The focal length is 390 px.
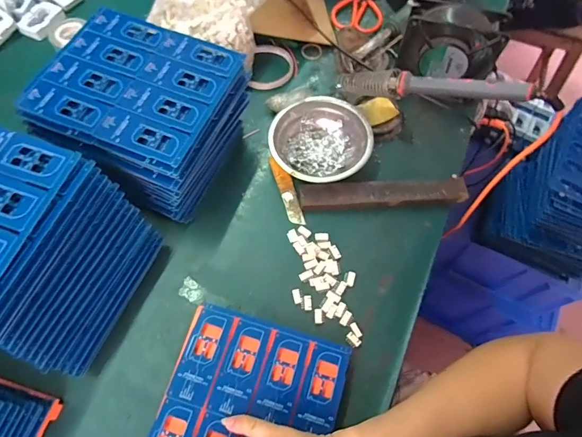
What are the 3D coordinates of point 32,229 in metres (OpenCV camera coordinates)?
(-0.207, 0.009, 0.313)

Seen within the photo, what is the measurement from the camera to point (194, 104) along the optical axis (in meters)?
0.41

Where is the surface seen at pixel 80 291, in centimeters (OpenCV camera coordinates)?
(-19.8, 6.9, 36.8)

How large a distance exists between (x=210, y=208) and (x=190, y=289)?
11.0 cm

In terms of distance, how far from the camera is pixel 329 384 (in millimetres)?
383

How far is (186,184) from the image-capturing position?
420 millimetres

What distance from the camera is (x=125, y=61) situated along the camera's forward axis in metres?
0.43

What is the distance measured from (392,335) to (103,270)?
30.8cm

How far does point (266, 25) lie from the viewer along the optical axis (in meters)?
0.61

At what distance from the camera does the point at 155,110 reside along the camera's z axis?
40.4 cm

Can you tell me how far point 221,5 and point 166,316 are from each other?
41.8 cm

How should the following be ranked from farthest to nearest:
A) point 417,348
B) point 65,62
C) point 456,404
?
point 417,348, point 65,62, point 456,404

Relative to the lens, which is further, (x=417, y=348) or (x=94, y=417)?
(x=417, y=348)

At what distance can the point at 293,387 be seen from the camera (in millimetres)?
381

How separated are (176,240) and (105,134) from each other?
0.15 m

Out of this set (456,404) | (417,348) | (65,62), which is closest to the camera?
(456,404)

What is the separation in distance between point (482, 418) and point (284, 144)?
14.61 inches

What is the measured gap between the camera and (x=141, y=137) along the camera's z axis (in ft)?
1.28

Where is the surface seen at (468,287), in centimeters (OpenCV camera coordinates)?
(43.3, 16.7, 95.2)

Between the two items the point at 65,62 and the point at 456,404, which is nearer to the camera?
the point at 456,404

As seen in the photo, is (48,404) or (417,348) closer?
(48,404)

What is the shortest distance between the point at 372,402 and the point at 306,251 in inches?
6.81

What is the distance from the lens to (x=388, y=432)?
13.23 inches
